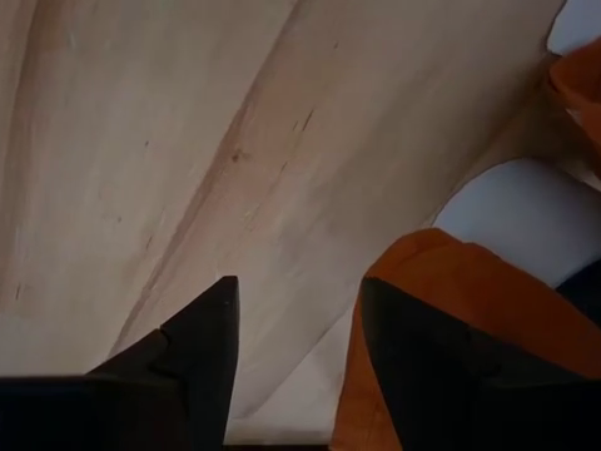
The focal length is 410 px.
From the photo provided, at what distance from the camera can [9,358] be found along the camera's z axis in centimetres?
21.3

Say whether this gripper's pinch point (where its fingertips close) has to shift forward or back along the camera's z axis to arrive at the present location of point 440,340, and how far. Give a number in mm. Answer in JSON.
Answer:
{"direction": "back", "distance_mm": 38}

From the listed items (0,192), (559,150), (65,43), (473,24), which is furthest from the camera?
(559,150)

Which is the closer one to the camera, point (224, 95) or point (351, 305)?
point (224, 95)

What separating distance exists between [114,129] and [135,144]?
0.010 m

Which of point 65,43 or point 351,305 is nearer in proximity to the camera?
point 65,43

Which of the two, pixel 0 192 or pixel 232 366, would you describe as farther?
pixel 0 192

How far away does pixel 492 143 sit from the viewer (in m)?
0.230

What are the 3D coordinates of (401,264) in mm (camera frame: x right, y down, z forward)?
(42, 17, 174)

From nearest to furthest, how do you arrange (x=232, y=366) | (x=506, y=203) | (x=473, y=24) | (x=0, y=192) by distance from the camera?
1. (x=232, y=366)
2. (x=0, y=192)
3. (x=473, y=24)
4. (x=506, y=203)

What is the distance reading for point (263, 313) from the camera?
0.259 metres

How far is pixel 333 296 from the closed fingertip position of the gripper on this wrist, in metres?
0.164

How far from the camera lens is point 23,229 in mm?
169

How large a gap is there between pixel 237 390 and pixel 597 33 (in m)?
0.306

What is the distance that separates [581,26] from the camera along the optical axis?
0.659 feet

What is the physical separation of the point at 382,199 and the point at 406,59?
0.076 m

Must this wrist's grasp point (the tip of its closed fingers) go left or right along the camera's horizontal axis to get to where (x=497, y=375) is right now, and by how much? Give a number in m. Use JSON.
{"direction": "right", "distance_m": 0.028}

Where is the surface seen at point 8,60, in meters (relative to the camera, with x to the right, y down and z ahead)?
(-0.100, -0.057, 0.130)

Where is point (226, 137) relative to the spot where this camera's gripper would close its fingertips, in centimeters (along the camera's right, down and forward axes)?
(-3.3, -5.8, 6.5)

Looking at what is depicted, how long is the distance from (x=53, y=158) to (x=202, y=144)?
0.060 metres

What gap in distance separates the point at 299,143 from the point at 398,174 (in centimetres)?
6.3

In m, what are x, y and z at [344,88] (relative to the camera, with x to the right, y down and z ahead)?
(0.019, -0.060, 0.180)

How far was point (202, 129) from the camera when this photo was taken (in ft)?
0.554

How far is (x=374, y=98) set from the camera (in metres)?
0.188

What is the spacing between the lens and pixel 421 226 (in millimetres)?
254

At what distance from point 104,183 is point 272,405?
24.7 cm

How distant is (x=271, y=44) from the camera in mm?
157
